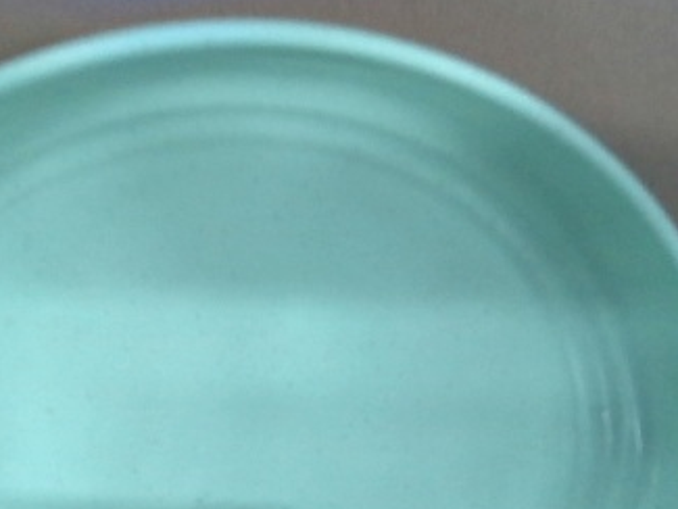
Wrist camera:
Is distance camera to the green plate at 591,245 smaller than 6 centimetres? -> no
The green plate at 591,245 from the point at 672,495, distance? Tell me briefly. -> I get 5.9 centimetres.
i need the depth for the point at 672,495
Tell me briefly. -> 16.7 centimetres, roughly.
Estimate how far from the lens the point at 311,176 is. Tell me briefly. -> The depth is 14.4 centimetres.
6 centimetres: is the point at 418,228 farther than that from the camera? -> yes
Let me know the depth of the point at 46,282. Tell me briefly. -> It's about 14.1 centimetres away.
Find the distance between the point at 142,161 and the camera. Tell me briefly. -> Somewhere near 13.6 centimetres.
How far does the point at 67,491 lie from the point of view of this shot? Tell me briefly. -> I'd estimate 15.3 centimetres.
